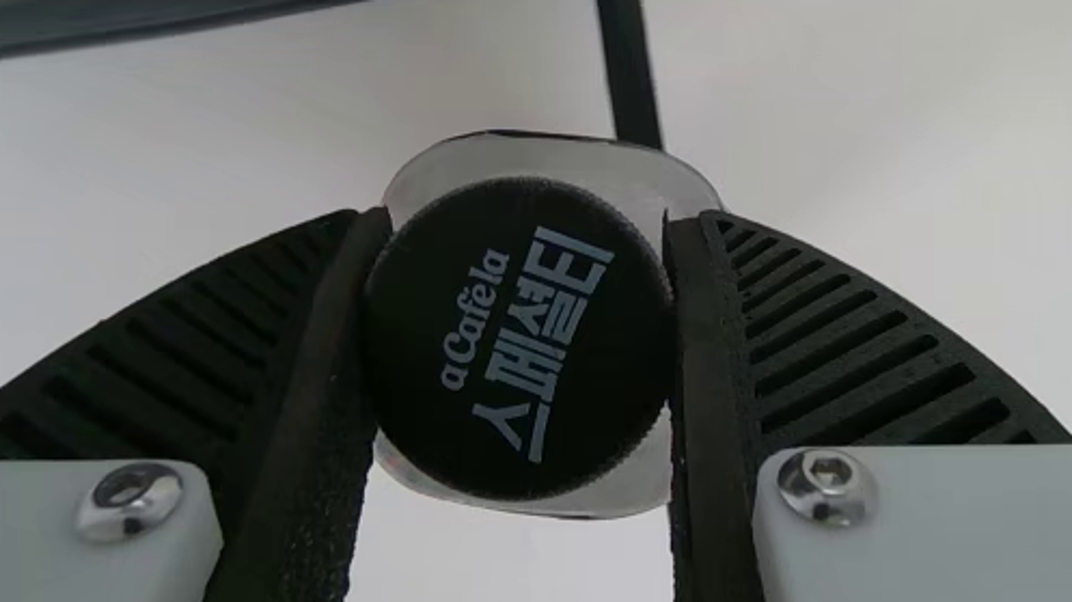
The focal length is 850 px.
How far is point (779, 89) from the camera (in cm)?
34.3
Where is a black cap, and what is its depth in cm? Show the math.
Location: (518, 335)
Endpoints: (518, 180), (518, 499)
Apparent size = 499 - 180 = 319 px
Actual size ≈ 3.6 cm
Distance = focal length × actual size / apparent size = 850 × 3.6 / 319 = 9.6 cm
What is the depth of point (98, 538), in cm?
6.0
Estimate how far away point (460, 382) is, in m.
0.096
